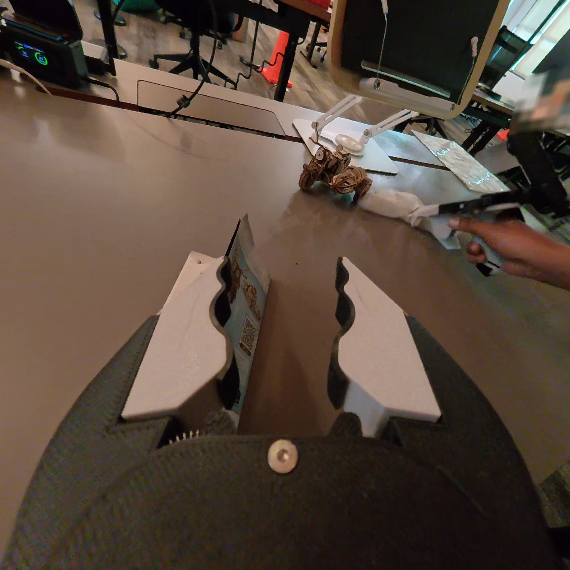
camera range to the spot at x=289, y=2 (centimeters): 123.0
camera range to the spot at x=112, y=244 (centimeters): 24.6
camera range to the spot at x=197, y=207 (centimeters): 31.1
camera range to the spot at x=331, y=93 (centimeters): 317.1
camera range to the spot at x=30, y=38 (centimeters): 32.0
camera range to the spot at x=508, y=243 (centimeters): 34.1
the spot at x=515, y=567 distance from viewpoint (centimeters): 3.8
